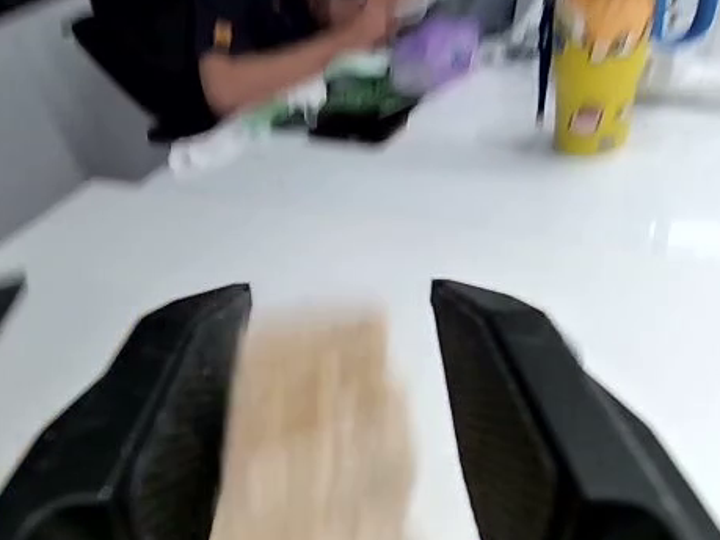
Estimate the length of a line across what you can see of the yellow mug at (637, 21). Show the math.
True size ≈ 13.6 cm
Opposite edges: (552, 21), (711, 21)
Size in pixels = 711 - 552 = 159 px
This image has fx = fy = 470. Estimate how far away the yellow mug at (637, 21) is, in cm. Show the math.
Depth = focal length · true size / size in pixels = 470 · 13.6 / 159 = 40.2 cm
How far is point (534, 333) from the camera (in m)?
0.068
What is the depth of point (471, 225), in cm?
46.7
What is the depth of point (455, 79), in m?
0.754
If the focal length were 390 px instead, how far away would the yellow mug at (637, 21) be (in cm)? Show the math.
Depth = focal length · true size / size in pixels = 390 · 13.6 / 159 = 33.4 cm
